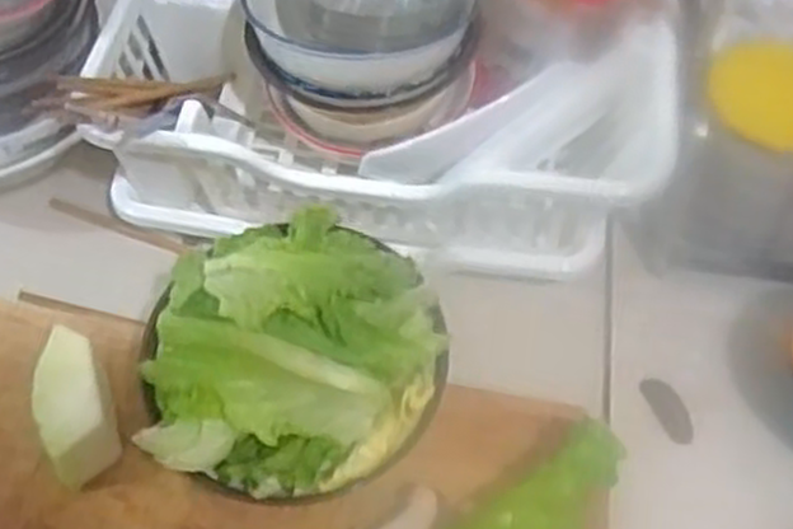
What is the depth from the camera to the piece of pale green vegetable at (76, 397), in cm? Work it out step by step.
Opposite edges: (53, 325), (91, 480)
Real size parallel to the image plane ≈ 10.8 cm
Apparent size = sqrt((91 - 53)^2 + (480 - 325)^2) = 160 px
Focal length ≈ 990 px
Distance = focal length * real size / apparent size = 990 * 10.8 / 160 = 66.8 cm
